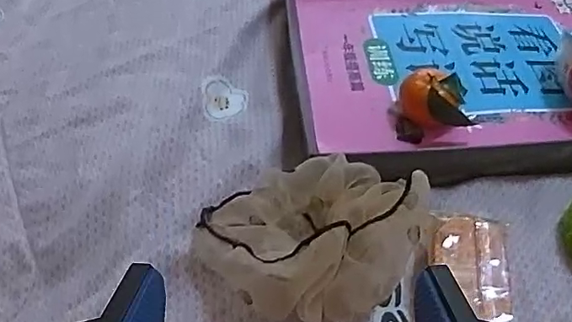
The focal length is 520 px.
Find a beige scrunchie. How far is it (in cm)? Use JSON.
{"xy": [323, 240], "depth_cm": 21.8}
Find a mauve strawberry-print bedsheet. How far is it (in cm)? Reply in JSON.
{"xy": [84, 81], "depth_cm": 34.3}
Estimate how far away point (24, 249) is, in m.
0.255
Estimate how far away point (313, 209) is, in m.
0.246
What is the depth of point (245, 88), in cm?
34.2
